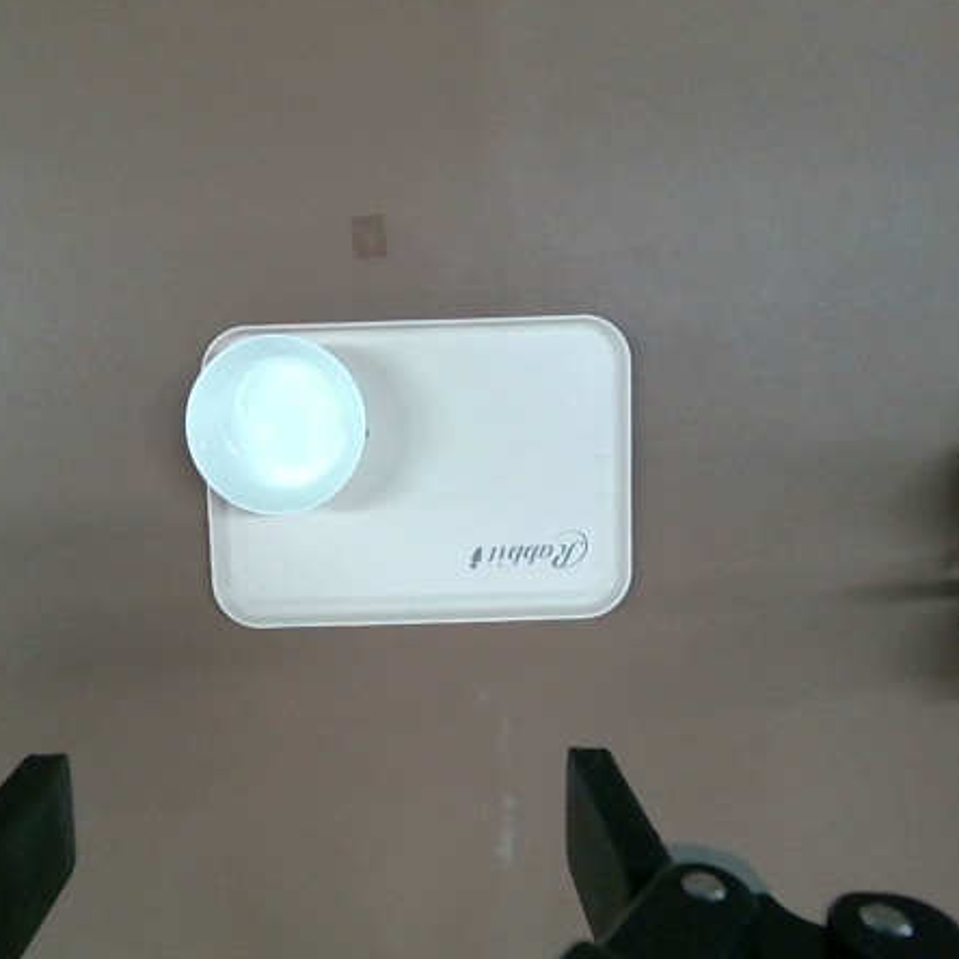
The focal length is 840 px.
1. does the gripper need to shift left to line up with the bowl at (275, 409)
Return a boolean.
true
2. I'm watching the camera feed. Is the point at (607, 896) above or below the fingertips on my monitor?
below
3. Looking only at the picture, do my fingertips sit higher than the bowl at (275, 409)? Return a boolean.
false
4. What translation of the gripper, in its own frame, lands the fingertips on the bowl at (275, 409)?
6.1 centimeters left; 5.3 centimeters up; 43.1 centimeters forward
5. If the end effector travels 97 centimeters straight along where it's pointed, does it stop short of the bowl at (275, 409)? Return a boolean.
false
